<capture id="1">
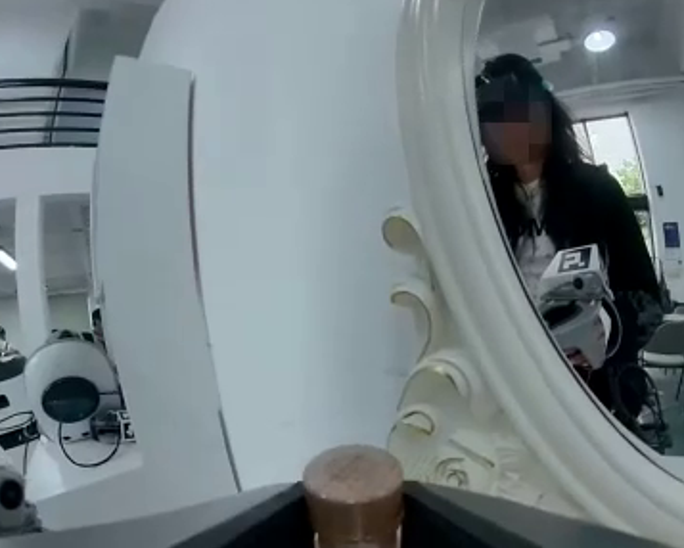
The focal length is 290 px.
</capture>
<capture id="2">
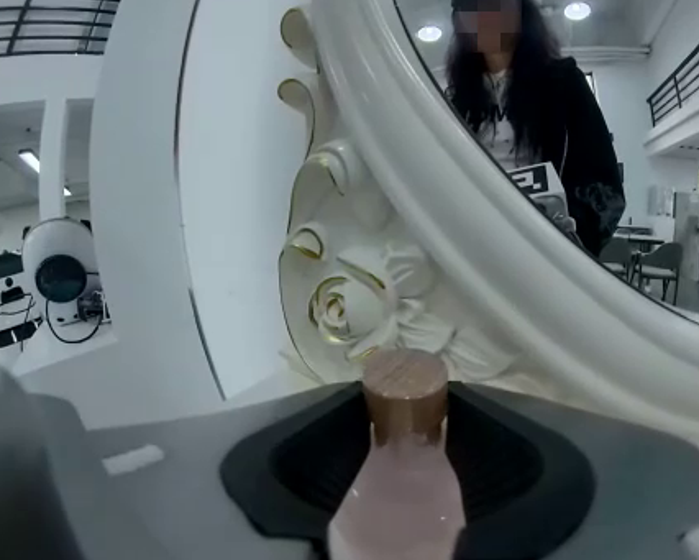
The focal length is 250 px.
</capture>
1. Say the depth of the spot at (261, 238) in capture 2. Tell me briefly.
Depth: 323 millimetres.
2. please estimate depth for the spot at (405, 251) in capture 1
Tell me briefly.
236 millimetres or so.
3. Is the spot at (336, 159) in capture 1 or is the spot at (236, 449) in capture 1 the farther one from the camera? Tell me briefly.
The spot at (236, 449) in capture 1 is the more distant one.
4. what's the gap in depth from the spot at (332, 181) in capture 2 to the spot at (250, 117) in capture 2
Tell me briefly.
About 151 millimetres.
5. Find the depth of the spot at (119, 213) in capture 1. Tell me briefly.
It's 655 millimetres away.
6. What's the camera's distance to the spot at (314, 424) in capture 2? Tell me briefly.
74 millimetres from the camera.
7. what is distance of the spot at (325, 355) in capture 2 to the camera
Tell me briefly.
The spot at (325, 355) in capture 2 sits about 185 millimetres away.
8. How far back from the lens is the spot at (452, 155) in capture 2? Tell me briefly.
Looks like 82 millimetres.
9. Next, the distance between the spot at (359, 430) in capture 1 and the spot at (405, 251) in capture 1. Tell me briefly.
approx 256 millimetres
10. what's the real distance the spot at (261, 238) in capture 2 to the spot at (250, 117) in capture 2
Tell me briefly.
Close to 161 millimetres.
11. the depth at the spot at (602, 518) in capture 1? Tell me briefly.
107 millimetres from the camera.
